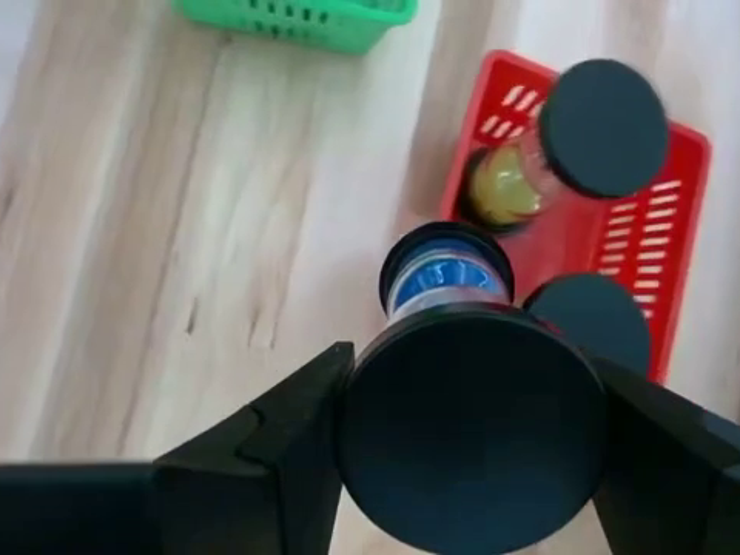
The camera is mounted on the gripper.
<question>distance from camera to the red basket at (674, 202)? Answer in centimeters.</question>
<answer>Depth: 22.0 centimeters.</answer>
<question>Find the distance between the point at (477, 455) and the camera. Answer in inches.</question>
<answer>Approximately 3.2 inches.</answer>
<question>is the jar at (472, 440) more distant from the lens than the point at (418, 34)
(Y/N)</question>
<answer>N</answer>
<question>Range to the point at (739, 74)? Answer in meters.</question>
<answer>The camera is 0.283 meters from the point at (739, 74).</answer>
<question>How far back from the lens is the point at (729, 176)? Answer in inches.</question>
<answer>That's 10.9 inches.</answer>
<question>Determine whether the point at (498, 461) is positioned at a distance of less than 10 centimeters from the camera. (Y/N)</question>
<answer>Y</answer>
